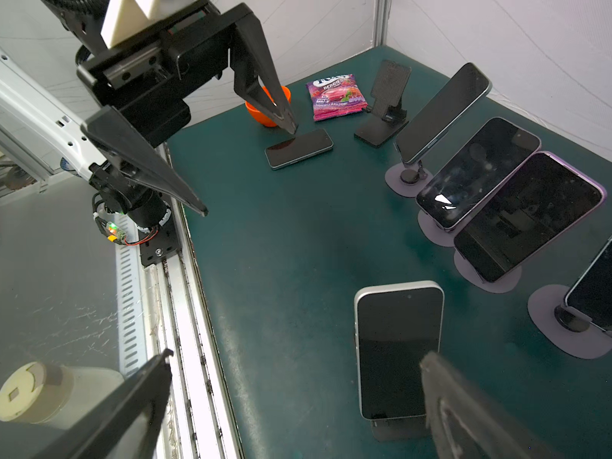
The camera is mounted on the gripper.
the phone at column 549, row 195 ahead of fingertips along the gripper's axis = 182 millimetres.
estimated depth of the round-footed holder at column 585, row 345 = 307 millimetres.
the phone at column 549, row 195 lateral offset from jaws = Right by 261 millimetres.
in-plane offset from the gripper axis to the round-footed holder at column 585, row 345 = Right by 347 millimetres, down by 175 millimetres.
